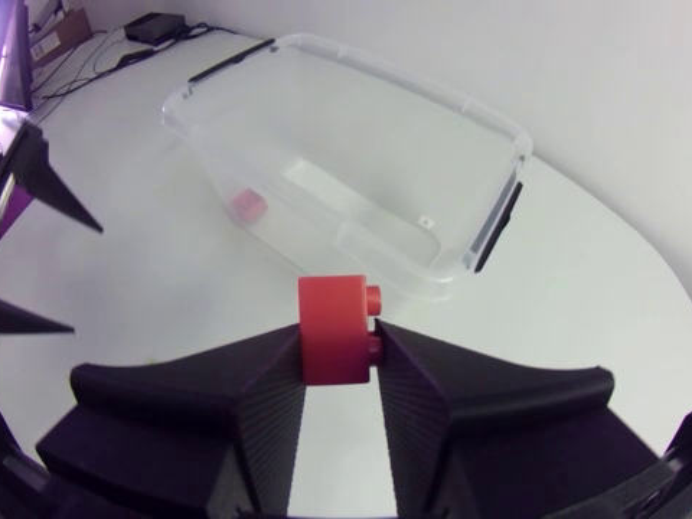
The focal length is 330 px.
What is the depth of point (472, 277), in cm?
36.5
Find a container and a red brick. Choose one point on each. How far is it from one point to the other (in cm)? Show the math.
Container: pixel (348, 159), depth ≈ 39.6 cm
Red brick: pixel (336, 330), depth ≈ 9.5 cm
Offset across the image ≈ 12.9 cm
Depth offset = 39.6 − 9.5 = 30.1 cm
Distance = √(offset across the image² + depth offset²) = √(12.9² + 30.1²) = 32.7 cm
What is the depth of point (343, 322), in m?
0.095
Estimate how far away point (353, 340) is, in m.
0.095
